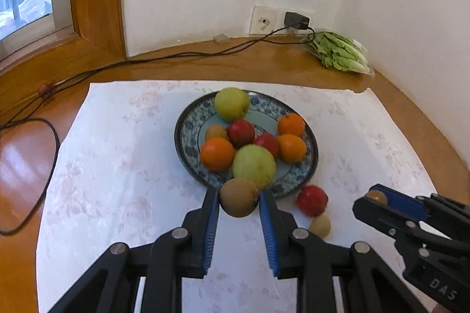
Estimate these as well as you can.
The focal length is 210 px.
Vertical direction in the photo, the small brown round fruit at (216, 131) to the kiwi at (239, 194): down.
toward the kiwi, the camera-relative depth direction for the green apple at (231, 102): closer
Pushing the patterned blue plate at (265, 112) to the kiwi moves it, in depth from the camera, closer
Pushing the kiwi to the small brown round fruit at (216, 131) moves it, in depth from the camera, farther
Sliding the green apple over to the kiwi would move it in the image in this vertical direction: down.
